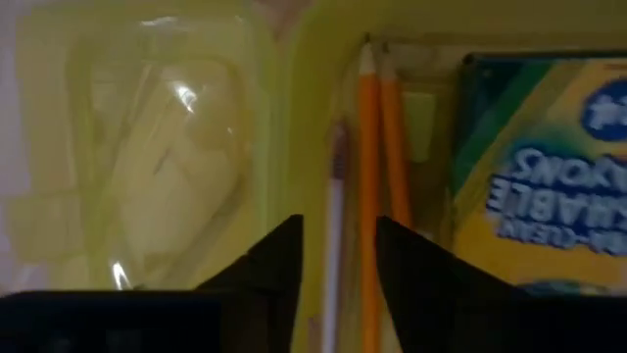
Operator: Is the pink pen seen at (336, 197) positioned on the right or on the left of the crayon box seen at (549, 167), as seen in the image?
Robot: Left.
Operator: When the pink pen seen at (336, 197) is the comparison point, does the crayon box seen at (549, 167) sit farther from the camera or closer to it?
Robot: Closer.
